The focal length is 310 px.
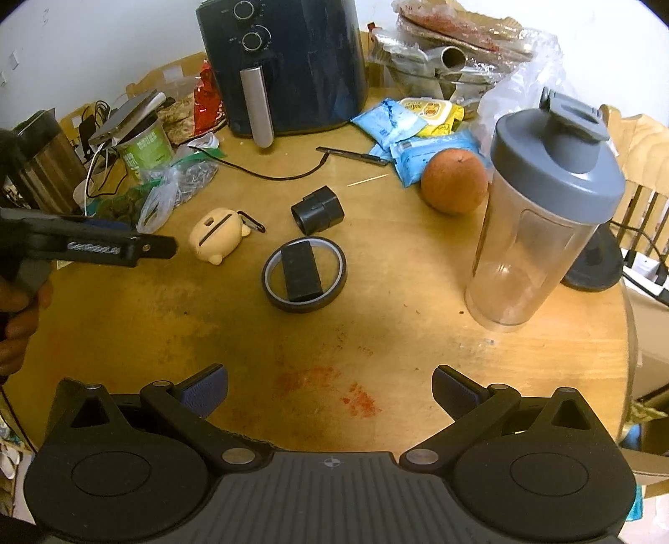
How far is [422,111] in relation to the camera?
1.380 ft

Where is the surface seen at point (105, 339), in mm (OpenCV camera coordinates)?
(-291, 46, 305)

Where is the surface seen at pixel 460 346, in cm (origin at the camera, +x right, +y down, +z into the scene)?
(10.9, 4.0, 26.6)

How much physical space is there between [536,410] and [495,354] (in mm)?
199

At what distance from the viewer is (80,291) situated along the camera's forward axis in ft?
1.150

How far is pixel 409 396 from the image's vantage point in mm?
247

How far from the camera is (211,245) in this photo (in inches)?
12.87

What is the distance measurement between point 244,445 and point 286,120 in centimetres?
52.5

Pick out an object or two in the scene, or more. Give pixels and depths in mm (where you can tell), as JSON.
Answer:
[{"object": "round wooden table", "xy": [376, 356], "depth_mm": 269}, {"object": "clear shaker bottle", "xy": [540, 218]}, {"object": "case", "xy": [217, 237], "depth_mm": 329}]

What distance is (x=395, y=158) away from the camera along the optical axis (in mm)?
398

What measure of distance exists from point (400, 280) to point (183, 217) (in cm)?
31.7

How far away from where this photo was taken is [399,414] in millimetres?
240

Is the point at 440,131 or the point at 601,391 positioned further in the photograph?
the point at 440,131

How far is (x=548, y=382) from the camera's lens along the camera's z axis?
0.236m

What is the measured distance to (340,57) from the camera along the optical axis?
39.3 cm

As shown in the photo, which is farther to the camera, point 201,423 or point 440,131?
point 440,131

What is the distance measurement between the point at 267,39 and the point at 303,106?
5.36 inches

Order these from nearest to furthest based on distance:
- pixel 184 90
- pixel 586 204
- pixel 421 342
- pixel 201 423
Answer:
pixel 201 423 < pixel 586 204 < pixel 421 342 < pixel 184 90
